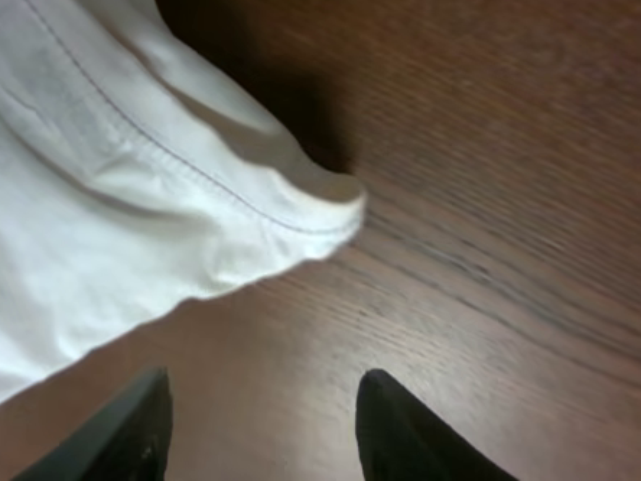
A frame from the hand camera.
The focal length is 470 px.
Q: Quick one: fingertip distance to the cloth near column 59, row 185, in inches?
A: 4.4
